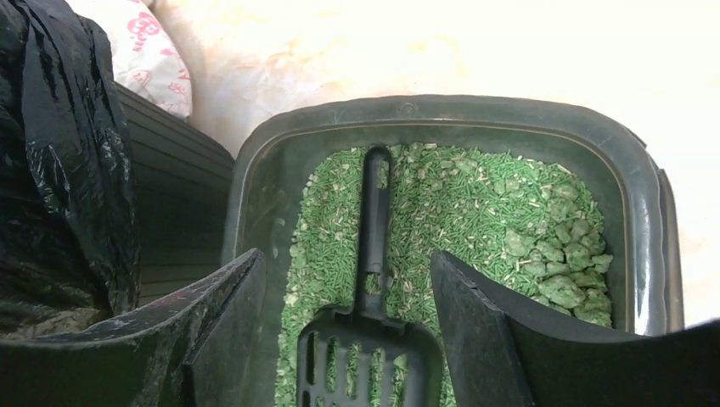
Is the claw hovering to the left of the litter box near [548, 131]?
[A] No
[B] Yes
[B]
Tell me whether the black slotted scoop near [368, 354] needs to go down or up in the image to reach the litter box near [548, 131].
[A] up
[B] down
[A]
The litter box near [548, 131]: which way does the black handle near [371, 277] have to move to get there, right or left?
[A] right
[B] left
[A]
